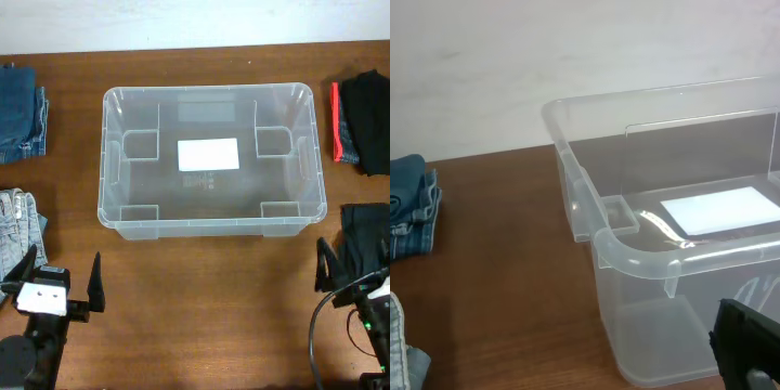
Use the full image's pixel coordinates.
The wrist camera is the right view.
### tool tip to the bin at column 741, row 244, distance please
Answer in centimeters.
About 11.9 cm

